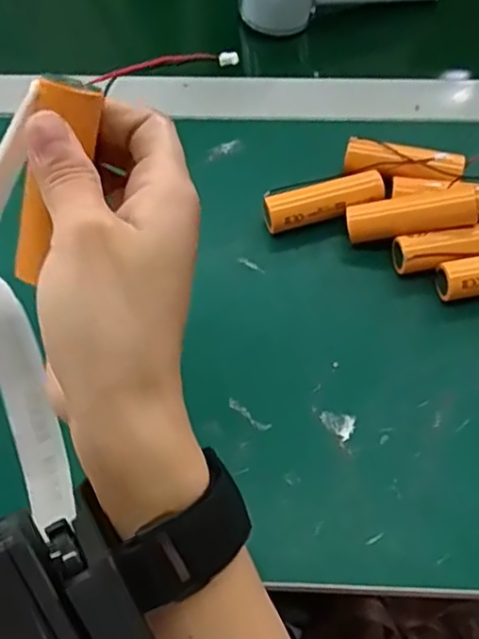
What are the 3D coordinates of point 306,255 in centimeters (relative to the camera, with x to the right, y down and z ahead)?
(4.1, -3.8, 39.3)

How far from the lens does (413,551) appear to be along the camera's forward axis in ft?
0.987

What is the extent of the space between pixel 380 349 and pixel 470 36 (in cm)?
65.1

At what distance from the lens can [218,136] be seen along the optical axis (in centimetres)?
43.5

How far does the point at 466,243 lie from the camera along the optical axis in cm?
36.7

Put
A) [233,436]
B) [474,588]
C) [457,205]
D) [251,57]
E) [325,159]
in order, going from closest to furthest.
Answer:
[474,588] < [233,436] < [457,205] < [325,159] < [251,57]

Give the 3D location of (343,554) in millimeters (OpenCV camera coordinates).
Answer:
(50, 112, 302)

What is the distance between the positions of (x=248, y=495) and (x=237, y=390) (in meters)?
0.057

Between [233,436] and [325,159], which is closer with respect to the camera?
[233,436]

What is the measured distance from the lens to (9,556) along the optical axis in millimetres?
170

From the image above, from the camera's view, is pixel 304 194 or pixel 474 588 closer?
pixel 474 588

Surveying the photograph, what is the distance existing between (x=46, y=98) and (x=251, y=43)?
1.086 ft

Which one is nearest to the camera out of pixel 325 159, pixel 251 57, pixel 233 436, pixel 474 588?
pixel 474 588

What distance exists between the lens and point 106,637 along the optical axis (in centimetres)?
17.4

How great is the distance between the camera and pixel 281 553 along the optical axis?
30.2 centimetres

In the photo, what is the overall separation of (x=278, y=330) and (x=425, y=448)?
0.102m

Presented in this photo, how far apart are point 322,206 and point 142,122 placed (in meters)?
0.175

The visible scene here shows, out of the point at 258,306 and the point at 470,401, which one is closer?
the point at 470,401

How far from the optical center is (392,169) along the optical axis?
0.390 meters

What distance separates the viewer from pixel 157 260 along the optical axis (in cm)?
19.5

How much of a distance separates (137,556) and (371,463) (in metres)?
0.170

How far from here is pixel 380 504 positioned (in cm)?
31.4

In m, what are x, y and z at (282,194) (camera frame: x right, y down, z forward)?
(0.026, -0.073, 0.386)
